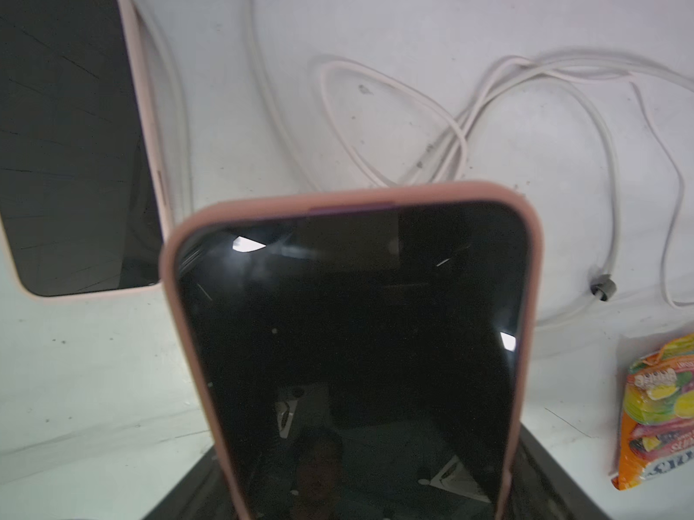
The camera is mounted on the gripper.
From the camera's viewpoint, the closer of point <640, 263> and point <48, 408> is point <48, 408>.
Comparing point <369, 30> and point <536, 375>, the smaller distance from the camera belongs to point <369, 30>.
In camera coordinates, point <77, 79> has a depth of 0.15 meters.
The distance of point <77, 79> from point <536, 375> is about 0.38 meters.
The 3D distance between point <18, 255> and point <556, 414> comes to 0.43 meters.
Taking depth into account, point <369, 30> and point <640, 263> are 0.32 meters apart.
